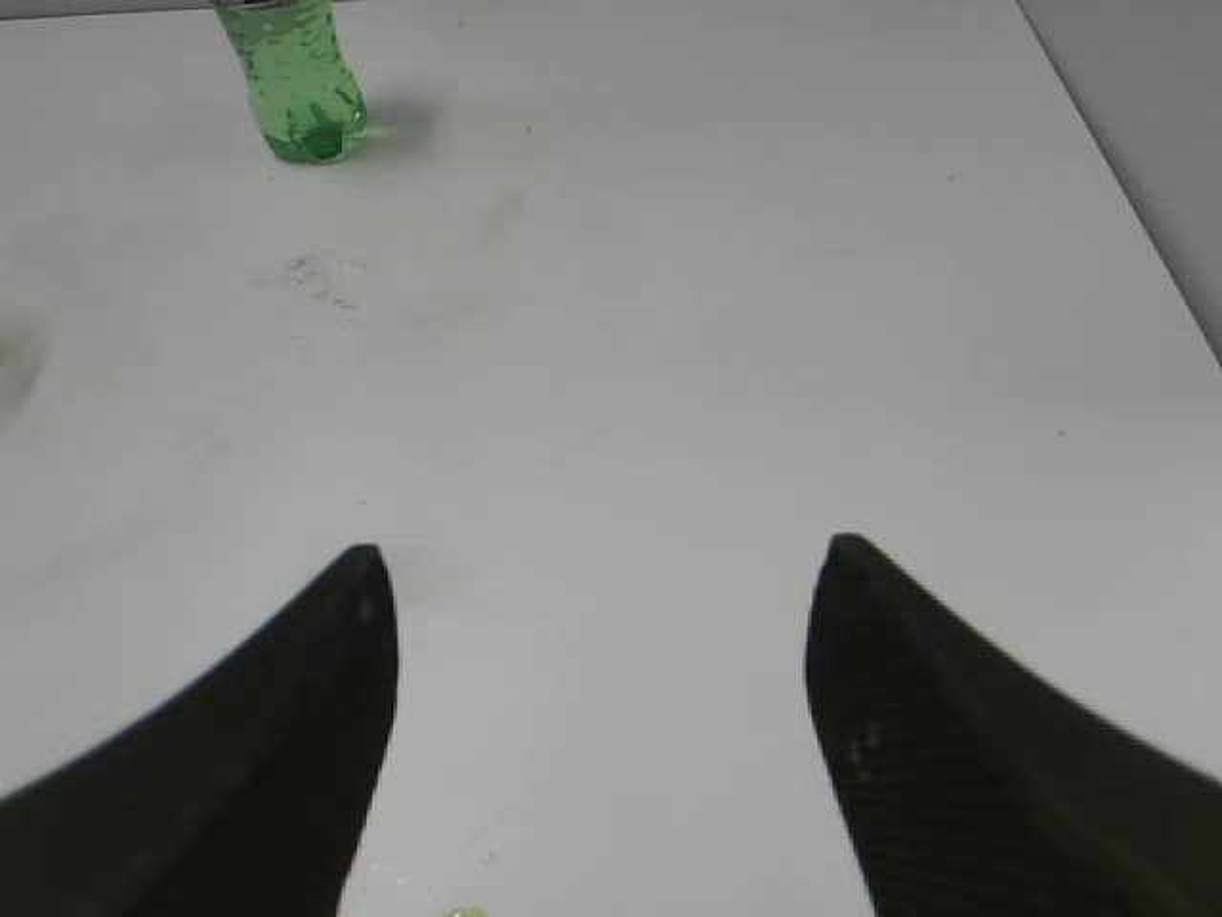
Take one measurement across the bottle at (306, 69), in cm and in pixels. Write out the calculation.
True size ≈ 5.1 cm
Opposite edges: (249, 88), (342, 58)
Apparent size = √((342 − 249)² + (88 − 58)²) = 98 px
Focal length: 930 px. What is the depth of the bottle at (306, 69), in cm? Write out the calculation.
Depth = focal length × true size / apparent size = 930 × 5.1 / 98 = 48.4 cm
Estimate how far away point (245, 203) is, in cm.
51.2
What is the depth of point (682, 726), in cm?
33.7
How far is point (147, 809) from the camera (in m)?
0.065
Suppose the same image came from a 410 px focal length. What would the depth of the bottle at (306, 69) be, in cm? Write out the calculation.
Depth = focal length × true size / apparent size = 410 × 5.1 / 98 = 21.3 cm
